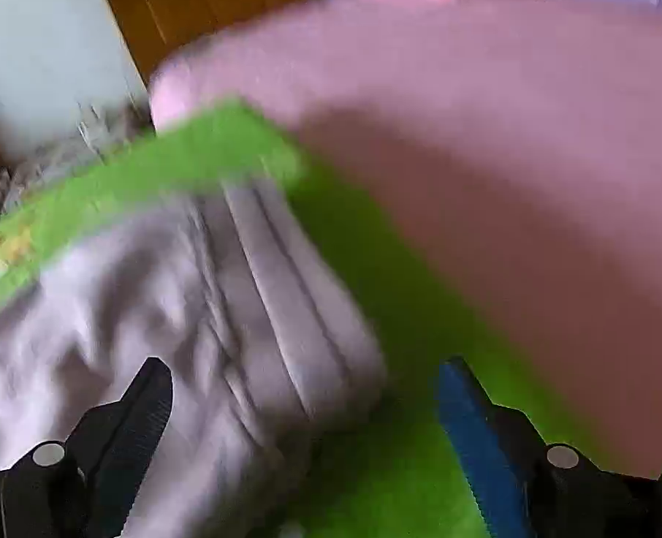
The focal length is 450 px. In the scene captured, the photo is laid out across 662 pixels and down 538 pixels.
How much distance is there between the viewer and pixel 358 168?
0.501 metres

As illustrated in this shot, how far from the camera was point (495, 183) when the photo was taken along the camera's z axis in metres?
0.417

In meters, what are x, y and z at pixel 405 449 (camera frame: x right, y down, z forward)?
(0.031, 0.074, 0.175)

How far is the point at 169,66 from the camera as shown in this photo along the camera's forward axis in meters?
1.171

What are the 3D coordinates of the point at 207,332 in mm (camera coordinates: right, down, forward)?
(-57, 30, 206)

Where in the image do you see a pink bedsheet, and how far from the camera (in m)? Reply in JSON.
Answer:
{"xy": [555, 207], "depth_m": 0.371}

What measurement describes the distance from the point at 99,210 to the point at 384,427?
13.66 inches

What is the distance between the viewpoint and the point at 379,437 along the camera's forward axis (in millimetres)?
181

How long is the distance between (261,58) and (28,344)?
0.890 m

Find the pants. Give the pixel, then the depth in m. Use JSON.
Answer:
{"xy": [124, 354], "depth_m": 0.207}

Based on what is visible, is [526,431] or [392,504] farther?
[392,504]

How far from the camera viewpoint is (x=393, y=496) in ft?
0.528

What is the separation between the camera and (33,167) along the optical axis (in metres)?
1.251

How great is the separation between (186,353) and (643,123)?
0.545 meters

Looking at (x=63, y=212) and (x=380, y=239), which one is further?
(x=63, y=212)

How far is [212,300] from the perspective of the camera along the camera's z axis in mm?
220

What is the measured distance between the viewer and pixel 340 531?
153mm

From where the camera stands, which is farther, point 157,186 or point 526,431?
point 157,186

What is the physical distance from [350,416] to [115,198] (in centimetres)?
33.9
